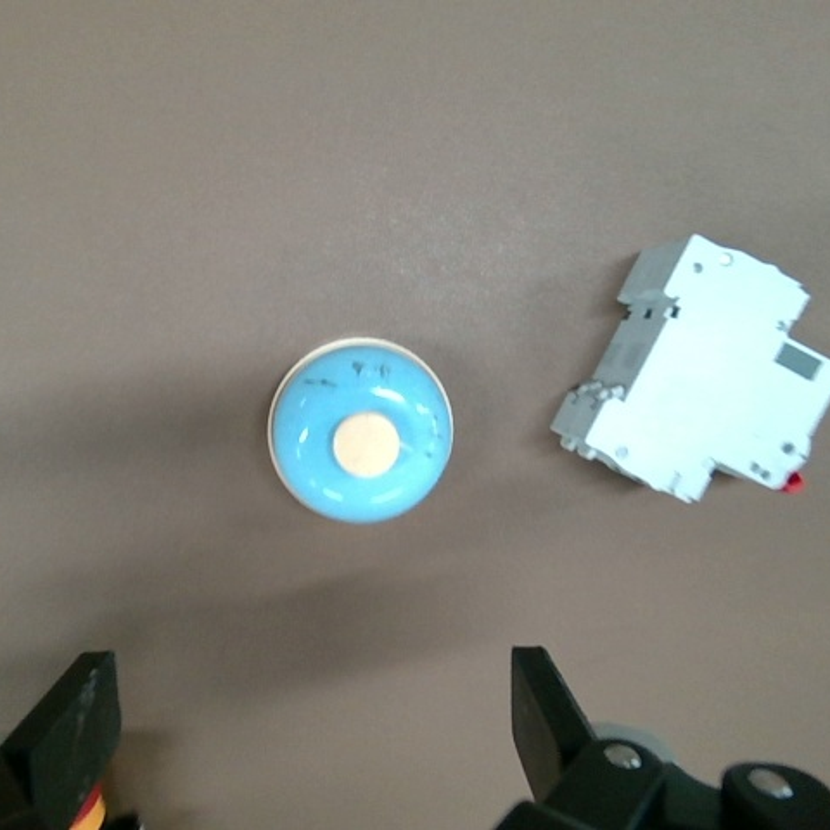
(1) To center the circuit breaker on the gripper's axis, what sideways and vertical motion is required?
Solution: 0.119 m right; 0.062 m up.
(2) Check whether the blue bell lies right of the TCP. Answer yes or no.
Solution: Yes.
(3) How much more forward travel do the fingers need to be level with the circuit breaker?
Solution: 0.052 m.
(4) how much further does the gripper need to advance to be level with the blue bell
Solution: 0.042 m.
